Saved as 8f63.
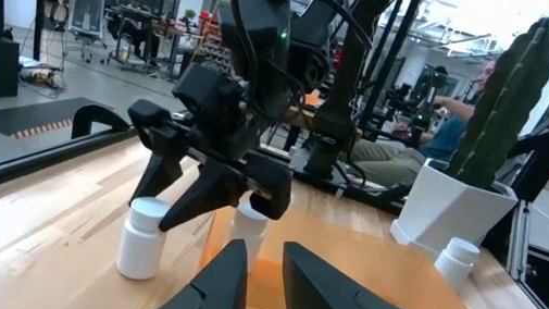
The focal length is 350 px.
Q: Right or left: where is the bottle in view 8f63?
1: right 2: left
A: 2
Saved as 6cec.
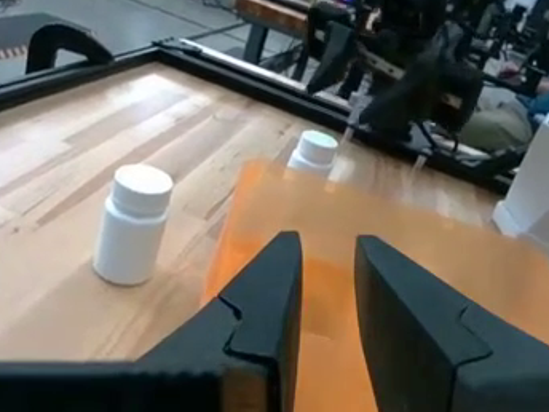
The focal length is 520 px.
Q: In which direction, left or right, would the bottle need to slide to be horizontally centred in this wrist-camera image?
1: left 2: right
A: 2
